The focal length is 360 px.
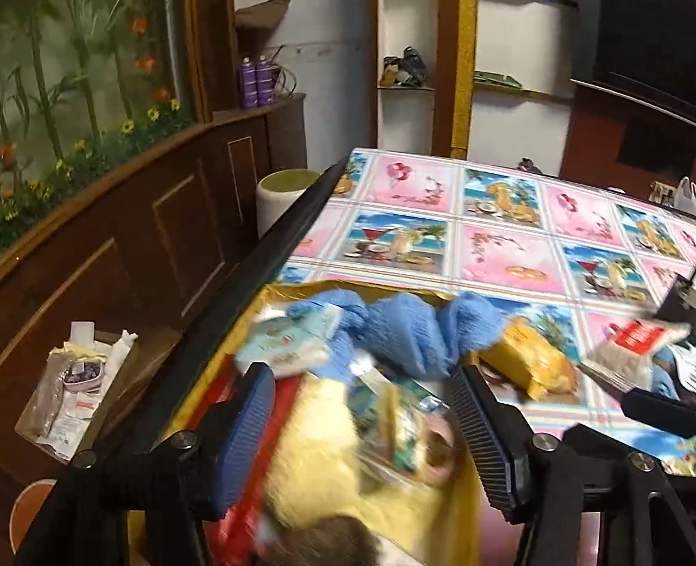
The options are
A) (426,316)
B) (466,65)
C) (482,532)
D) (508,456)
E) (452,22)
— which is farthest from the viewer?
(466,65)

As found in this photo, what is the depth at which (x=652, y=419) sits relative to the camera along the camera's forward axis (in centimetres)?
13.0

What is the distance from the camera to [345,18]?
4.232ft

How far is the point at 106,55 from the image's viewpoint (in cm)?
70.9

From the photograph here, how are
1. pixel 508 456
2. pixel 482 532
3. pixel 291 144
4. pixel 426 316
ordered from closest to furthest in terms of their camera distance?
pixel 508 456 < pixel 482 532 < pixel 426 316 < pixel 291 144

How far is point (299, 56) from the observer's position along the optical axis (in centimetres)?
144.0

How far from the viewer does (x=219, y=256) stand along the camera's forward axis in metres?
1.386

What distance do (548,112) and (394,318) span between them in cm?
156.0

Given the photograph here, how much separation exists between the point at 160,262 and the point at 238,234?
455mm

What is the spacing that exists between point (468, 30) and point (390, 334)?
1.439 m

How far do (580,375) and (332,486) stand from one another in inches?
9.28

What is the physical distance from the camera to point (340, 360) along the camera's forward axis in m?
0.251

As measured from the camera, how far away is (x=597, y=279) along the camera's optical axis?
365mm

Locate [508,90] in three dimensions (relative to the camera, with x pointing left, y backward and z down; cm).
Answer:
(-68.0, -127.2, -83.1)

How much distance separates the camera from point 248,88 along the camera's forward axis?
1.240 metres

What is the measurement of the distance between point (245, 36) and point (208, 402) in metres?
1.600

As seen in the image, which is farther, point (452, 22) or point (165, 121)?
point (452, 22)

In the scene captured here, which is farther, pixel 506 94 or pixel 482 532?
pixel 506 94

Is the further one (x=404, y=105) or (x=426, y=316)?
(x=404, y=105)

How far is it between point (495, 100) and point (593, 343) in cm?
141.1

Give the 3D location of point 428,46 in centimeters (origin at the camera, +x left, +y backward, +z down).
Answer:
(-32.7, -124.4, -98.8)

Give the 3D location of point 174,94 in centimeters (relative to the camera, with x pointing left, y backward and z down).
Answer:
(60.3, -101.3, -64.5)

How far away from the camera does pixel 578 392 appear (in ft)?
0.816
